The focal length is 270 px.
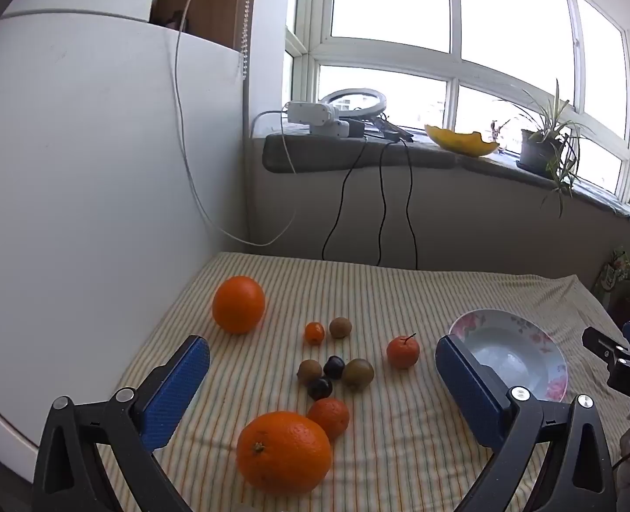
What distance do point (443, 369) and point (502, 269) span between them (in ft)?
2.205

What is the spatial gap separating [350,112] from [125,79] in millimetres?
714

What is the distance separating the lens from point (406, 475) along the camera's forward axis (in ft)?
0.534

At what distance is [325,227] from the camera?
594 mm

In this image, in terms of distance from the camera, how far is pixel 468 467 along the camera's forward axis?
157 millimetres

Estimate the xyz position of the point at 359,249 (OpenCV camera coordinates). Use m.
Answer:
(0.101, -0.015, 0.608)

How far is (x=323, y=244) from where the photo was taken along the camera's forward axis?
61.3cm

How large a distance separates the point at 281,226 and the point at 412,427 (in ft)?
1.639

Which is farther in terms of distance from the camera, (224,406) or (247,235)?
(247,235)

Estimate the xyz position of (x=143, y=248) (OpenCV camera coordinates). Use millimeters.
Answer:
(-213, -9, 286)

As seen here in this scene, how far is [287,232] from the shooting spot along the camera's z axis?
619mm

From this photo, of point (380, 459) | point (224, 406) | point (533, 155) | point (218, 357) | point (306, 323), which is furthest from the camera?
point (533, 155)

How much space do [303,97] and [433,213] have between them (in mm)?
904

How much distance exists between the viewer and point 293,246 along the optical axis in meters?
0.630

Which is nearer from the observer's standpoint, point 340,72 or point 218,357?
point 218,357

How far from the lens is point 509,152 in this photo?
1.037 metres

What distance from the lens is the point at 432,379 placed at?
0.257 metres

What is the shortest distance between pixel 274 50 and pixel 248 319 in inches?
27.62

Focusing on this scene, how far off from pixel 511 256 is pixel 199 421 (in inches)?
29.40

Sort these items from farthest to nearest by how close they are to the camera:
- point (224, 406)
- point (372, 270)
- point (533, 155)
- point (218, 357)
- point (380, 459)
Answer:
point (533, 155) > point (372, 270) > point (218, 357) > point (224, 406) > point (380, 459)

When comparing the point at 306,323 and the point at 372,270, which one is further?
the point at 372,270

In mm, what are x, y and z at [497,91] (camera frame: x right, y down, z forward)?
(910, -839, 934)

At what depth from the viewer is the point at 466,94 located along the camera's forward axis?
101.0 cm
